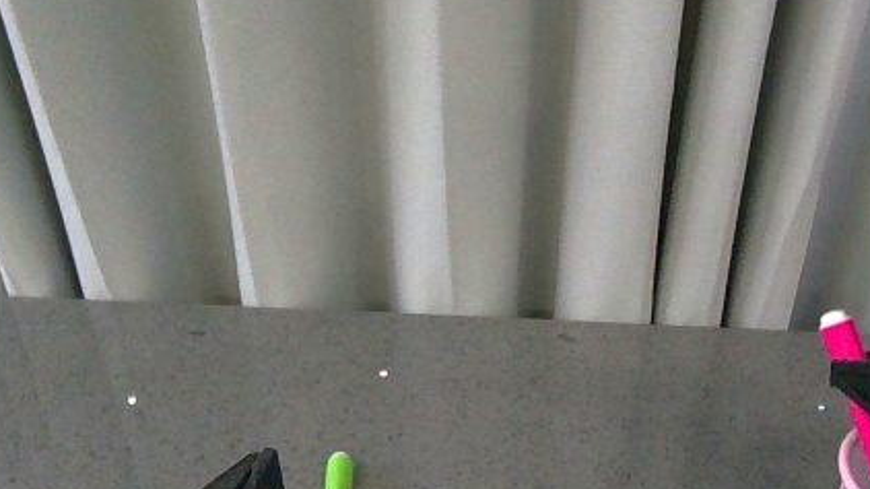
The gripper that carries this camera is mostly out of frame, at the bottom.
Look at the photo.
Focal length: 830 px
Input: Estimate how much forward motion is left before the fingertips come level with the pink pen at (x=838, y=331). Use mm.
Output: about 225 millimeters
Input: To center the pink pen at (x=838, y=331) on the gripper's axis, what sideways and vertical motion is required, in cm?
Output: 12.3 centimeters to the right and 11.5 centimeters down
